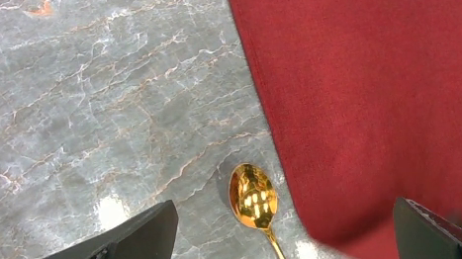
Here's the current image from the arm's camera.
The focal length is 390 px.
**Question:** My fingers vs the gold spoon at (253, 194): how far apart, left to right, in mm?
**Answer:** 27 left

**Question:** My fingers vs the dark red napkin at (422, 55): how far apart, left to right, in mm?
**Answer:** 146 right

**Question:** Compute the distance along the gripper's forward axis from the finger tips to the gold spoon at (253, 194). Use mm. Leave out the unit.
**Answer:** 107

